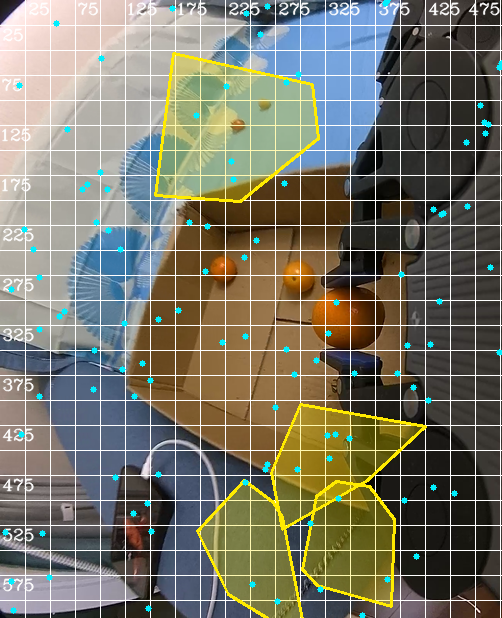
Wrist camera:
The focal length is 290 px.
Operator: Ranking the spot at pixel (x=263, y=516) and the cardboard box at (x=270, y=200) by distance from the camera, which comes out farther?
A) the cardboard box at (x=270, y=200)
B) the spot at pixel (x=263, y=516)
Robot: A
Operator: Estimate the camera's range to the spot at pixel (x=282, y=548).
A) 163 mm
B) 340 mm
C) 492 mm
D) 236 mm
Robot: A
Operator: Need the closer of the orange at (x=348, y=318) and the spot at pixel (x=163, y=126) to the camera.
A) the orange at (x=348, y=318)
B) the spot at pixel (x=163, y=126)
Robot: A
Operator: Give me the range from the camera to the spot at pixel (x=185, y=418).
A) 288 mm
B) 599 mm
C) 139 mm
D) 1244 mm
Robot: A
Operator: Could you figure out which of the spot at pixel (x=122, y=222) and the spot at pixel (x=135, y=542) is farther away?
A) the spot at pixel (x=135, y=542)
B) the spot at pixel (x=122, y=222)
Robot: B
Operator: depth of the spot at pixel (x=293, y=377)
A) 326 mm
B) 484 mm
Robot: A
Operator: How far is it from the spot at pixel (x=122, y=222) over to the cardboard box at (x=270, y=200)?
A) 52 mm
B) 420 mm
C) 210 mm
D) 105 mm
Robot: B
